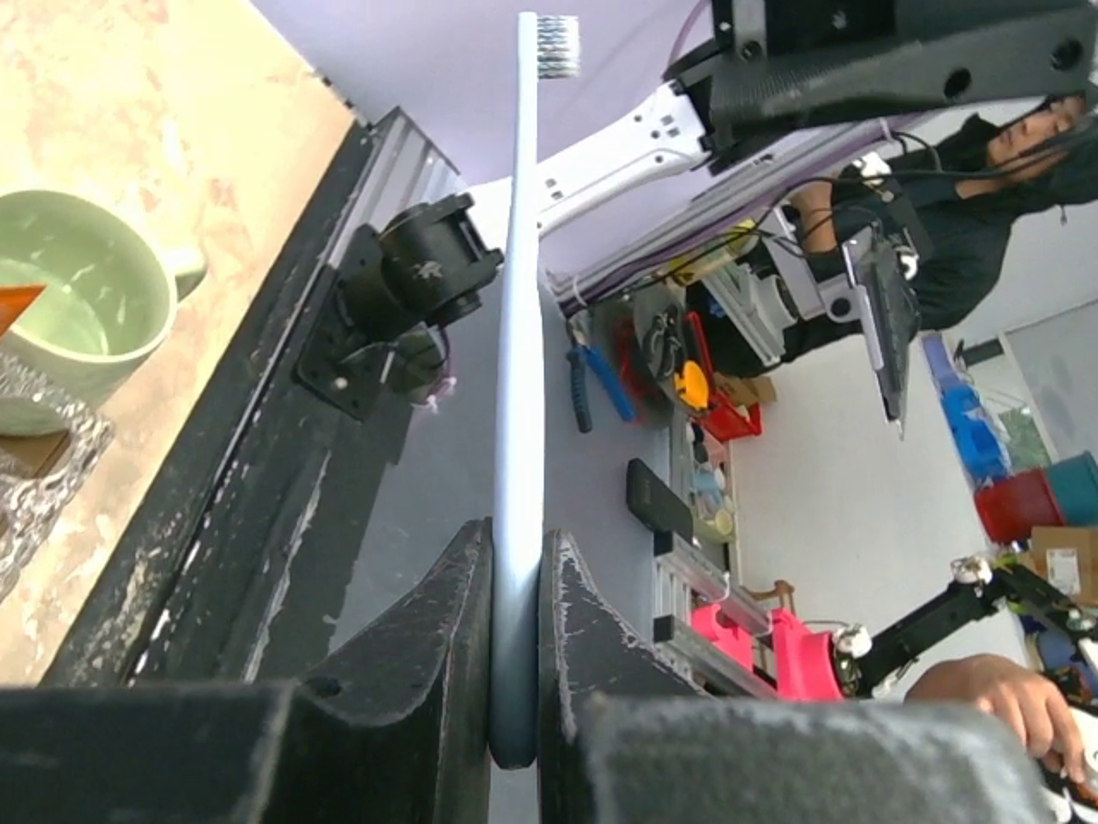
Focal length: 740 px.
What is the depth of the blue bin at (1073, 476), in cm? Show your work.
True span ≈ 22.3 cm
Edges: (1067, 460), (1096, 526)
Span in the image = sqrt((1096 - 1067)^2 + (526 - 460)^2) = 72 px
Distance = focal length * true span / span in the image = 740 * 22.3 / 72 = 229.2 cm
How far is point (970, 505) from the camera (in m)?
2.508
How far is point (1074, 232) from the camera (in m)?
2.480
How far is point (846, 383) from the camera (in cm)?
301.9
